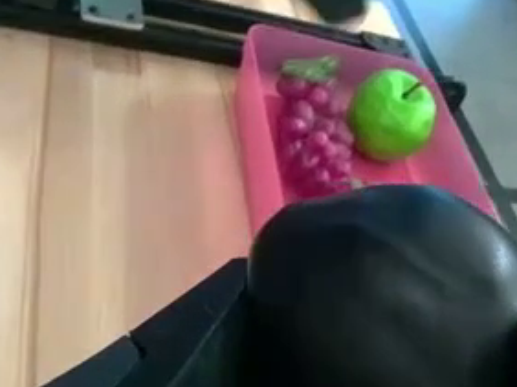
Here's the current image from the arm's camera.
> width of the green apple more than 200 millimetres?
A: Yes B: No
B: No
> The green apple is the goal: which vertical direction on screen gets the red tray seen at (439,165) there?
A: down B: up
B: up
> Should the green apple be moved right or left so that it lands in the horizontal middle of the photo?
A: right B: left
B: left
